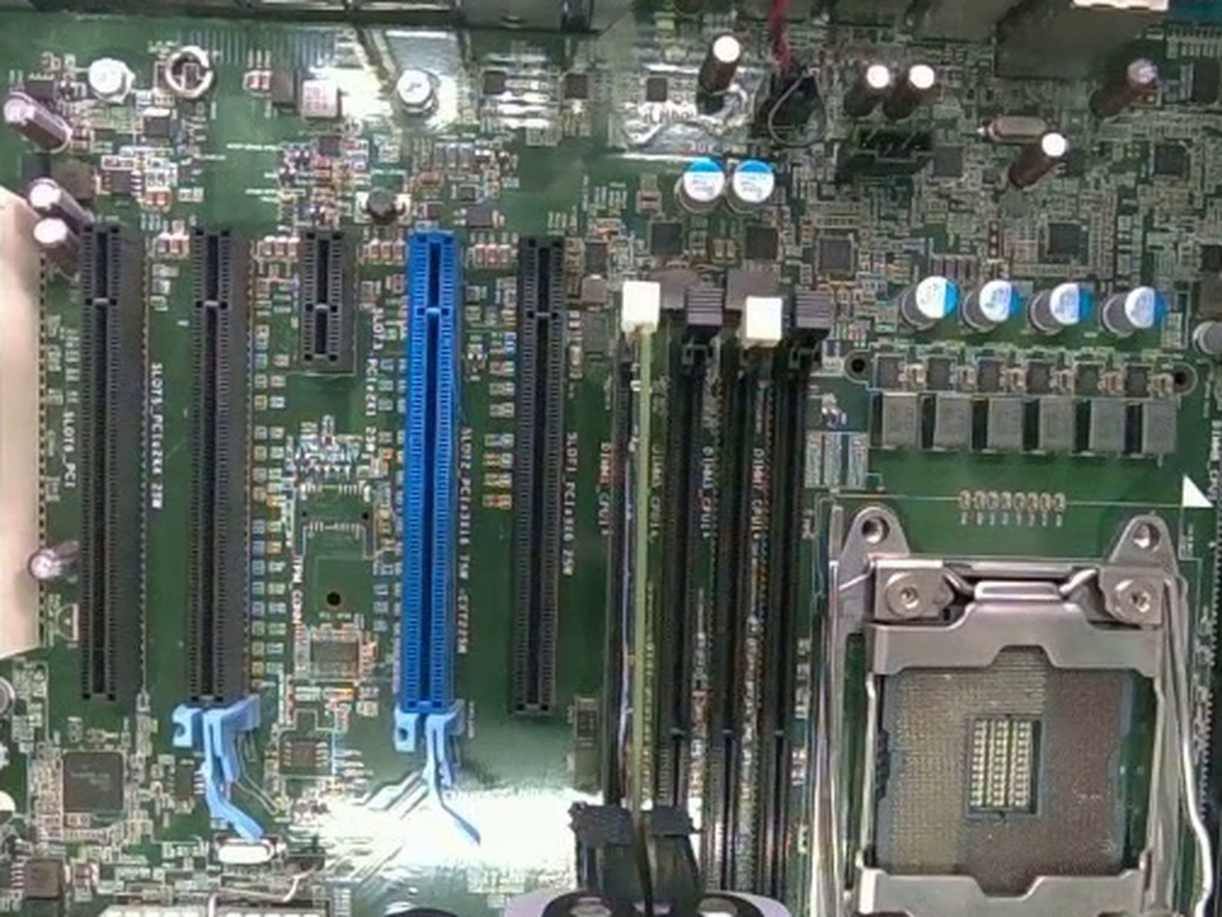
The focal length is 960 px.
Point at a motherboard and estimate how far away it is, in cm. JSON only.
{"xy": [406, 442], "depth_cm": 18.1}
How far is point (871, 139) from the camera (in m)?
0.177
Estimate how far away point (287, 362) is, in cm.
18.6
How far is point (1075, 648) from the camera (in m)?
0.187
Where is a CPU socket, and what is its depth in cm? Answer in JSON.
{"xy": [1014, 750], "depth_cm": 19.2}
